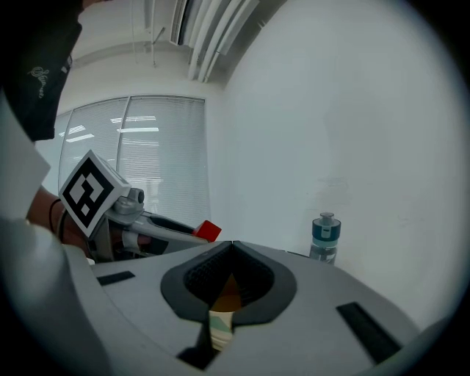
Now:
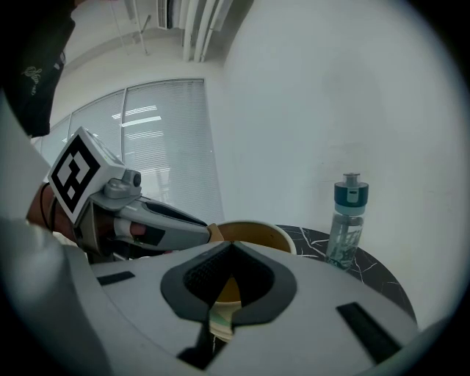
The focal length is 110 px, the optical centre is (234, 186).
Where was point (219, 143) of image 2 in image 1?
[213, 161]
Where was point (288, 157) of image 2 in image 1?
[277, 184]
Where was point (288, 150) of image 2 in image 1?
[277, 177]
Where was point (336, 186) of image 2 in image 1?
[314, 223]
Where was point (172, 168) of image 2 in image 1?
[164, 179]
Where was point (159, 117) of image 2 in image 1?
[157, 129]
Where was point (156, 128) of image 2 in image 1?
[152, 138]
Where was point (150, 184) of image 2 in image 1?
hidden
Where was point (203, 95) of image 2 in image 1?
[203, 113]
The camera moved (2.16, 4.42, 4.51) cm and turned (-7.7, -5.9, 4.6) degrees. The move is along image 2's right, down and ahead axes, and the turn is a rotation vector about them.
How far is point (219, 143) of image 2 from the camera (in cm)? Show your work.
Same point in image 1: (213, 161)
Lens distortion: small
With the camera's turn undone = (213, 161) rotated by (7.7, 5.9, -4.6) degrees = (221, 147)
Parallax in y = 147 - 143 = 4 px, too small to triangulate
Depth ≈ 123.2 cm
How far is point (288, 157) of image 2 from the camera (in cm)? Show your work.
Same point in image 1: (277, 184)
Lens distortion: small
With the camera's turn undone = (277, 184) rotated by (7.7, 5.9, -4.6) degrees = (290, 164)
Parallax in y = 164 - 157 = 7 px, too small to triangulate
Depth ≈ 60.1 cm
